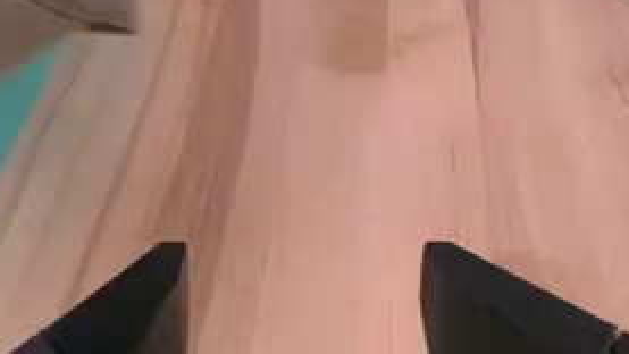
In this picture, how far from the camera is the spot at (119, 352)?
2.8 in from the camera.

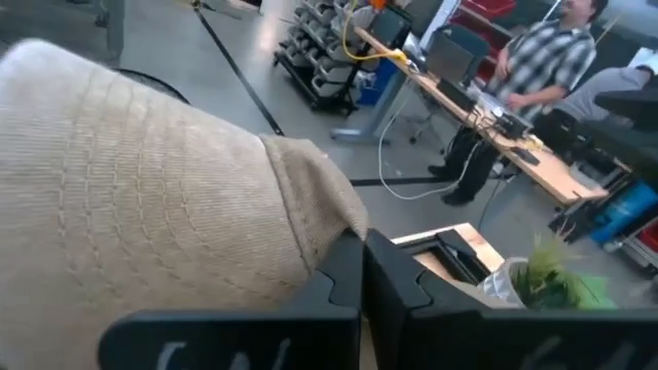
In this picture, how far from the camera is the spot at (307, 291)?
2.6 in from the camera.

